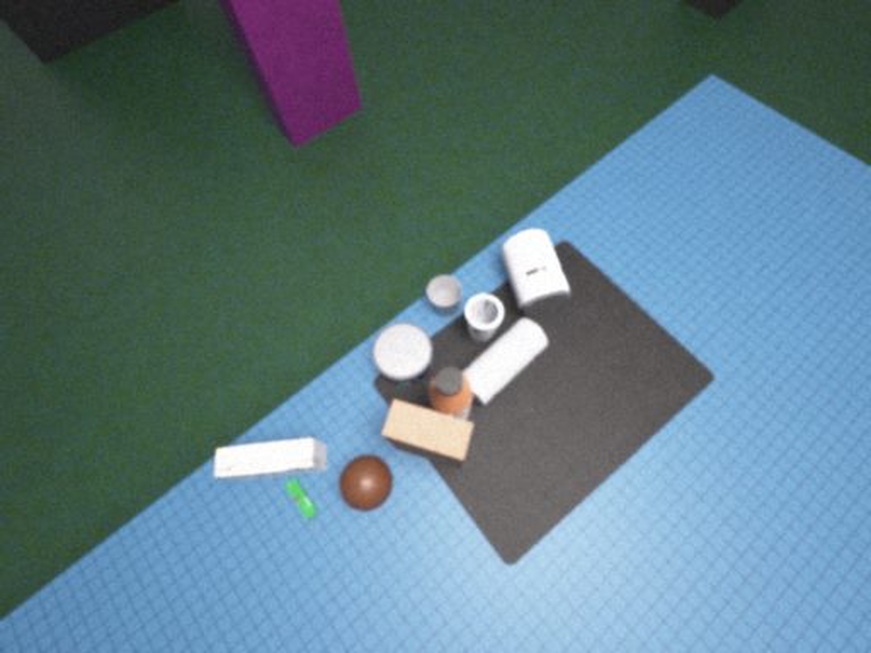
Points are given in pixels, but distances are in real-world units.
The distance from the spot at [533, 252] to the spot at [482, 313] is 11 cm.
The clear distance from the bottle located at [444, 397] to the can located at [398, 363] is 3 cm.
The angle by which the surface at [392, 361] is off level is 0 deg.
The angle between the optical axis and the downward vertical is 23 deg.
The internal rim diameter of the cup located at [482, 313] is 4 cm.
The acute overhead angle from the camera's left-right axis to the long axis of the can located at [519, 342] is 42 deg.
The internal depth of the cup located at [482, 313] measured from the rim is 7 cm.
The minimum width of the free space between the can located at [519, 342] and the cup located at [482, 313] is 1 cm.
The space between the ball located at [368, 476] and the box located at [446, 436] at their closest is 2 cm.
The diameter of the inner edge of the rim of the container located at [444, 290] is 5 cm.
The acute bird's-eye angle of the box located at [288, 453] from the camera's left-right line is 6 deg.
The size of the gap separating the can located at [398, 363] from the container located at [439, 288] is 4 cm.
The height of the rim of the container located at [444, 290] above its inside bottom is 4 cm.
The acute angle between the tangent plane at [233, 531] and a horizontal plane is 0 deg.
